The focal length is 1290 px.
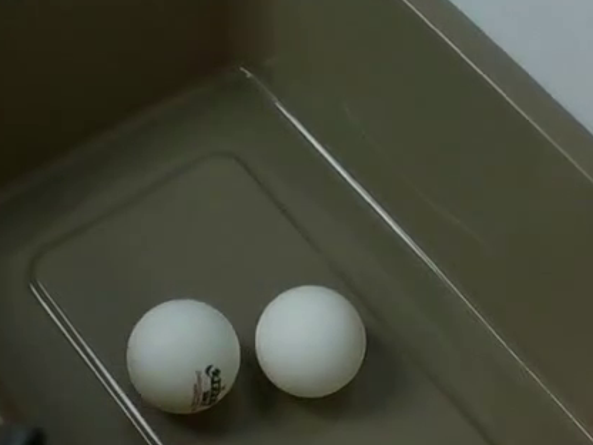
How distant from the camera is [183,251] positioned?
512 millimetres

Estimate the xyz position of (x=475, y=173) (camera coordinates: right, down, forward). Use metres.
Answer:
(0.067, -0.018, 0.483)

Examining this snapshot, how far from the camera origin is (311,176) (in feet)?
1.777

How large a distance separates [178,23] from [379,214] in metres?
0.115

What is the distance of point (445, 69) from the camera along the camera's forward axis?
18.61 inches

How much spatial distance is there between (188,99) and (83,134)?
1.98 inches

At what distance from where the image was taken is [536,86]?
460mm

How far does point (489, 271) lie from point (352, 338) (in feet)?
0.213

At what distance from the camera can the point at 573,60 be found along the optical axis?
44.6 centimetres

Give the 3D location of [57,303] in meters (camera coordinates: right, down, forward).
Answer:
(-0.090, 0.030, 0.492)

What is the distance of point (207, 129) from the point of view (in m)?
0.548

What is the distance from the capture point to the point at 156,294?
19.67 inches

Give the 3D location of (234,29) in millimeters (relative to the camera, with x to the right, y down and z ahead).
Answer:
(-27, -83, 553)

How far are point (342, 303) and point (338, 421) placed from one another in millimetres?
44

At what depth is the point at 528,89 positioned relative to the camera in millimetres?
458

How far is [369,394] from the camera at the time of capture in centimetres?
48.8
